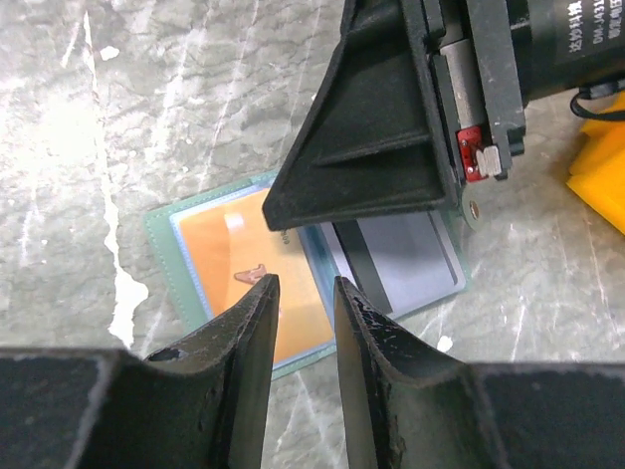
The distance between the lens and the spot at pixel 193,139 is 0.206 metres.
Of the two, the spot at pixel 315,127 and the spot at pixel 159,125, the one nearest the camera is the spot at pixel 315,127.
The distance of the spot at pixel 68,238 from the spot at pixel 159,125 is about 0.073 metres.
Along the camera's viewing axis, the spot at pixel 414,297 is 0.215 metres out.
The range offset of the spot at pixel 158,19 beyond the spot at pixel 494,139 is 0.084 metres.
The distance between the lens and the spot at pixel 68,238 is 0.191 metres.
